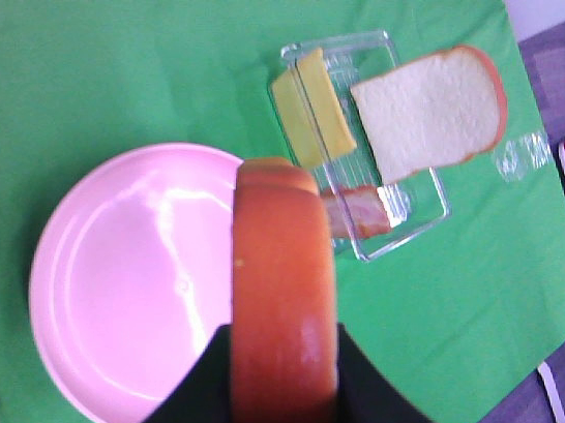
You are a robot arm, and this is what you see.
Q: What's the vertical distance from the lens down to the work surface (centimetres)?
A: roughly 35.6 centimeters
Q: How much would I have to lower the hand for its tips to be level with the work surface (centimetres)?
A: roughly 25.3 centimeters
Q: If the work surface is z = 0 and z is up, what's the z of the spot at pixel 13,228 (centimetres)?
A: roughly 0.0 centimeters
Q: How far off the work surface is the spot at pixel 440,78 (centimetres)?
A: roughly 9.2 centimeters
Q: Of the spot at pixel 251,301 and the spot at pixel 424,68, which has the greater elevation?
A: the spot at pixel 251,301
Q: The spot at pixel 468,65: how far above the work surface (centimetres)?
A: roughly 11.6 centimeters
